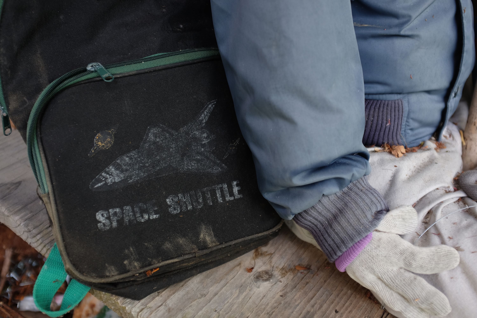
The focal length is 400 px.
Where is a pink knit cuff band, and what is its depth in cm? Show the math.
Pixel: (352, 253)
Endpoints: (337, 268), (372, 233)
Span in pixels = √((372 − 337)² + (268 − 233)²) = 49 px
Actual span ≈ 5.8 cm
Depth = focal length × actual span ÷ span in pixels = 400 × 5.8 ÷ 49 = 47.3 cm
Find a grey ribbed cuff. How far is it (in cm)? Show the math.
Pixel: (344, 217)
Endpoints: (313, 235), (380, 195)
Span in pixels = √((380 − 313)² + (235 − 195)²) = 78 px
Actual span ≈ 9.2 cm
Depth = focal length × actual span ÷ span in pixels = 400 × 9.2 ÷ 78 = 47.2 cm
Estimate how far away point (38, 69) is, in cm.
45.2
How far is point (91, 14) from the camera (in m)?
0.47
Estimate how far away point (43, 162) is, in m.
0.46
